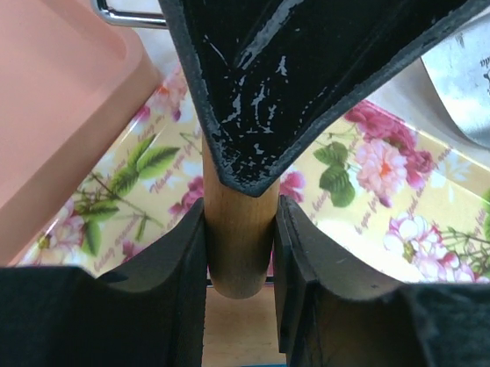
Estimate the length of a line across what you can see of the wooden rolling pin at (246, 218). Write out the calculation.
Actual size ≈ 2.1 cm
Opposite edges: (205, 218), (273, 218)
Size in pixels = 273 - 205 = 68 px
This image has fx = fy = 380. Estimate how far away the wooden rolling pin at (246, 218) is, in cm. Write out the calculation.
Distance from the camera = focal length · actual size / size in pixels = 380 · 2.1 / 68 = 11.7 cm
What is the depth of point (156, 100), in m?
0.20
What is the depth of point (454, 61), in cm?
20.7
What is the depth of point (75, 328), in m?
0.03
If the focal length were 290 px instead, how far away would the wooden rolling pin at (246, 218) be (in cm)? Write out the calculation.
Distance from the camera = focal length · actual size / size in pixels = 290 · 2.1 / 68 = 9.0 cm
